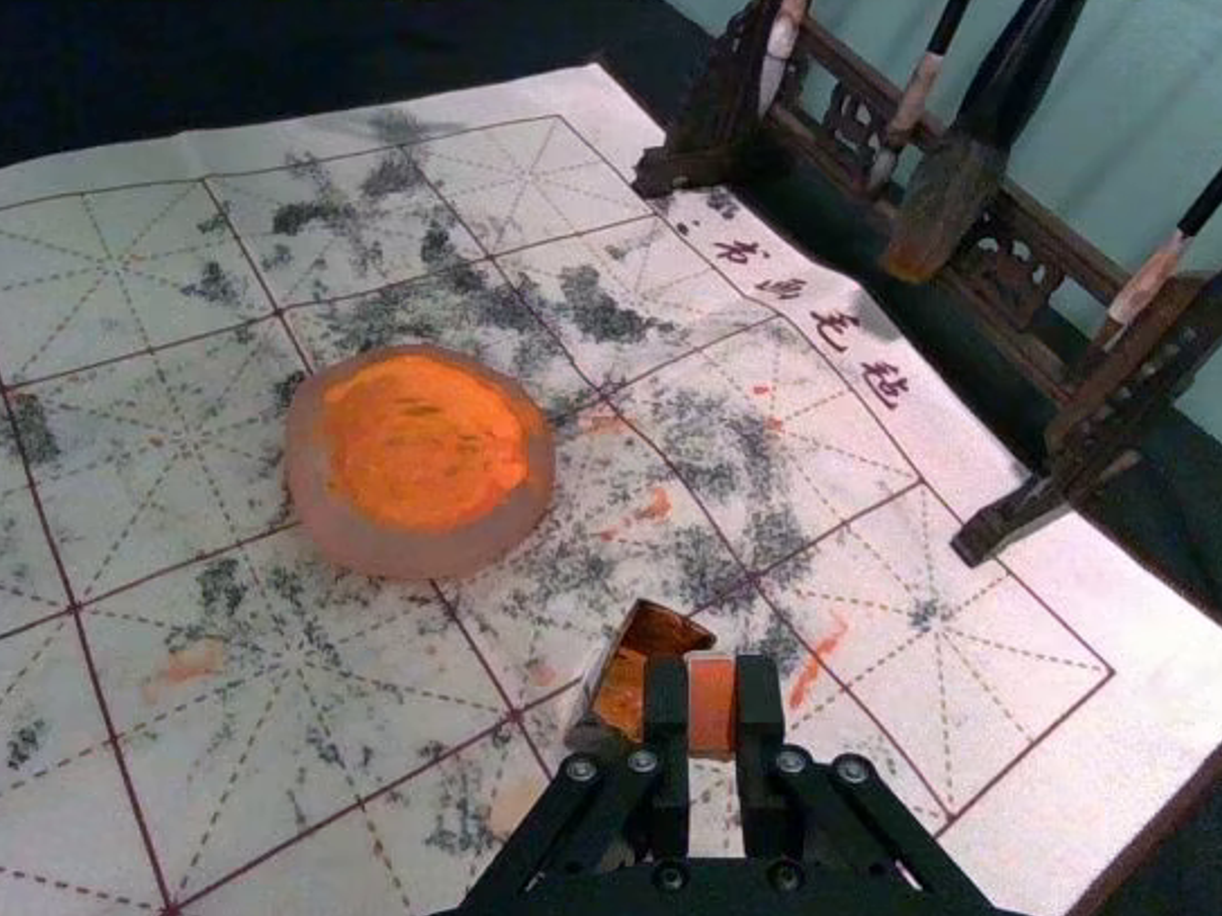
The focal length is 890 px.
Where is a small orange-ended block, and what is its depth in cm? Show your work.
Pixel: (710, 669)
Endpoints: (711, 653), (711, 757)
Span in pixels = 757 - 653 = 104 px
Actual span: about 1.7 cm
Distance from the camera = focal length * actual span / span in pixels = 890 * 1.7 / 104 = 14.5 cm
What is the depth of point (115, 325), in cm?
34.6
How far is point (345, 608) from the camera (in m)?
0.288
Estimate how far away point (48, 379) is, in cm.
32.3
